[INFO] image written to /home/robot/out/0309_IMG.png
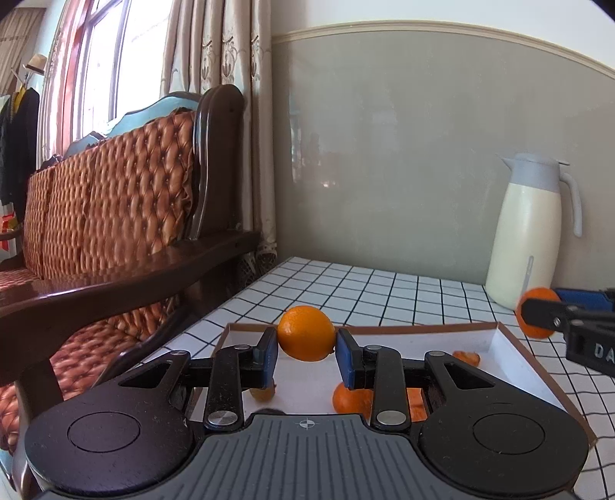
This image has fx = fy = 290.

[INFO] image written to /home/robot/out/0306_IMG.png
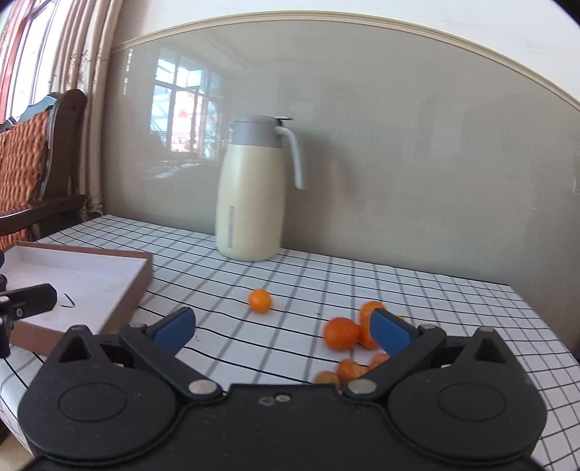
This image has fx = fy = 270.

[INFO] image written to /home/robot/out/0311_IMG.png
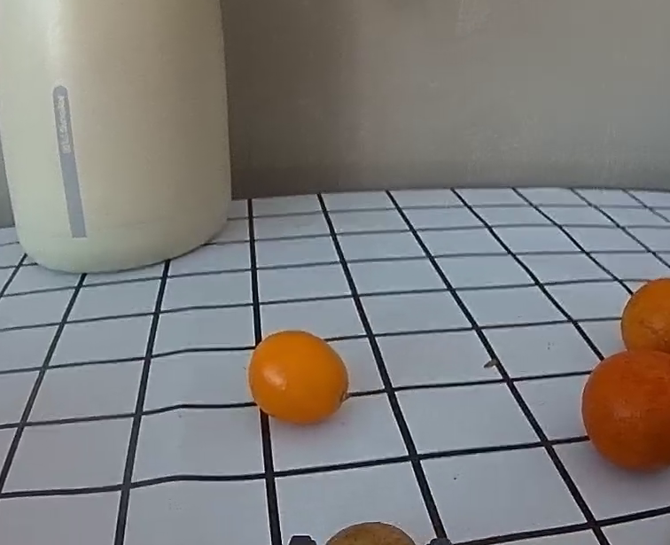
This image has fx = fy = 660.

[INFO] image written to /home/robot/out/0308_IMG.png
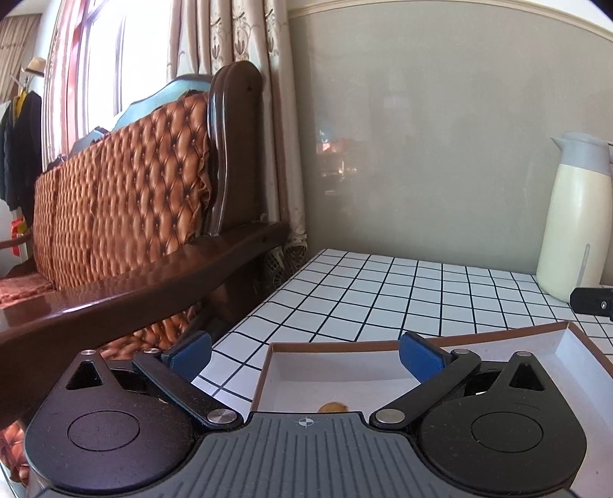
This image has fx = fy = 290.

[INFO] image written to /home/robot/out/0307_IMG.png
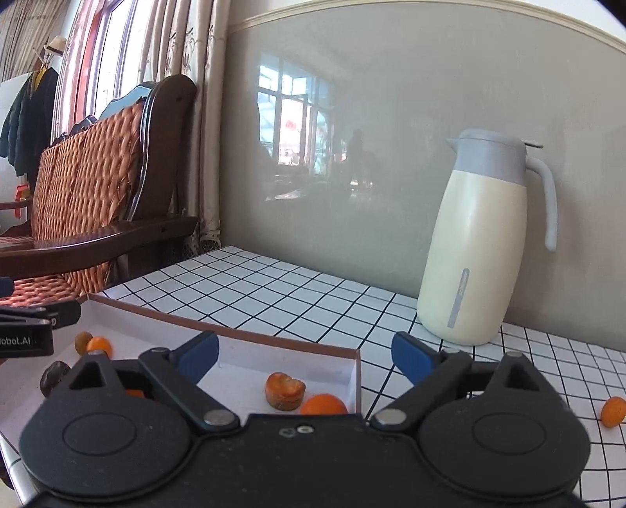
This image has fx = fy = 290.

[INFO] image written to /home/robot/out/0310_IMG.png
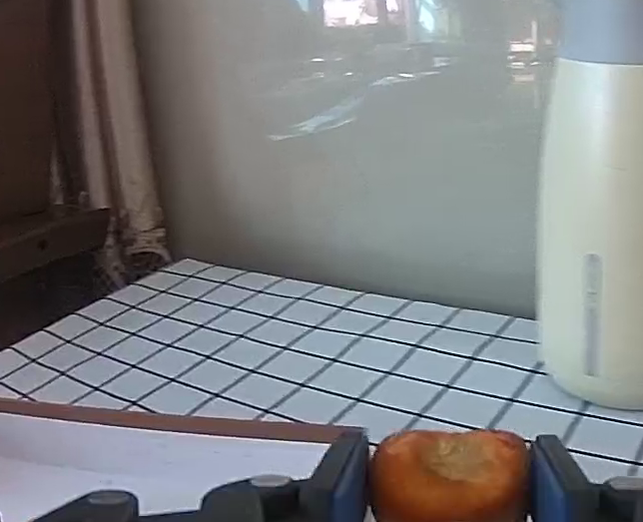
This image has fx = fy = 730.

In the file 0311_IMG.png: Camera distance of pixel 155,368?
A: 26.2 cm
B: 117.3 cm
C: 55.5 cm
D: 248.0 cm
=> A
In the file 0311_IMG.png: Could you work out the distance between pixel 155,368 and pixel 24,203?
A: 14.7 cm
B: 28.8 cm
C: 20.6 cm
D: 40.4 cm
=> A
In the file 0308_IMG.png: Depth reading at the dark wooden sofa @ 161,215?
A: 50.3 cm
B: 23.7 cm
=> A
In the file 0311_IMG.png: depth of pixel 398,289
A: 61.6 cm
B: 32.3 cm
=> B
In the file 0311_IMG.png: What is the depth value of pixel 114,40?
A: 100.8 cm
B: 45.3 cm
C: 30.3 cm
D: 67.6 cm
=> C
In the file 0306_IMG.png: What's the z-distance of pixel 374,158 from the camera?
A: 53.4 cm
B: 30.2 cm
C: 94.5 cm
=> A
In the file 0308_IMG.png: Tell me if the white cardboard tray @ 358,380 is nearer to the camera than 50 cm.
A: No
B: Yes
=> B
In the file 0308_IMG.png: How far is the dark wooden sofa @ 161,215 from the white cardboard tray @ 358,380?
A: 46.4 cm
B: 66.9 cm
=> A
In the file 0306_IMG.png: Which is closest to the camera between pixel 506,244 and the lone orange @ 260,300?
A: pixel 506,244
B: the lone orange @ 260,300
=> B
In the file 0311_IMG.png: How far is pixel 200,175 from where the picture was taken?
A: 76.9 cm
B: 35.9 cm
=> B
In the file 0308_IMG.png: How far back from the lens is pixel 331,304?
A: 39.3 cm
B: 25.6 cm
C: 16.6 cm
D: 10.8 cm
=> A
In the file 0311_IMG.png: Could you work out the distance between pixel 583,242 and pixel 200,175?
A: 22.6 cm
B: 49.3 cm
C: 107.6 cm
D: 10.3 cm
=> A
